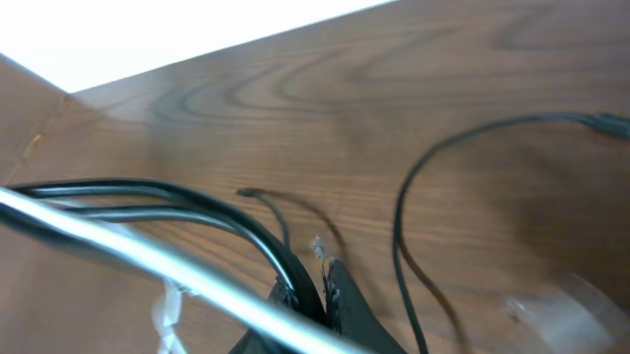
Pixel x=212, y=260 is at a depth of 32.3 cm.
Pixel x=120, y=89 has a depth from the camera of 67.9 cm.
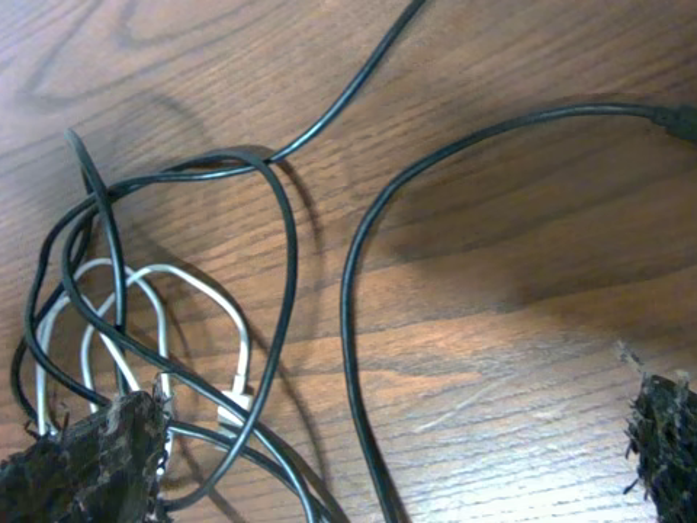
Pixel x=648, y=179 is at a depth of 15.3 cm.
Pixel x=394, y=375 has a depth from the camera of 18.6 cm.
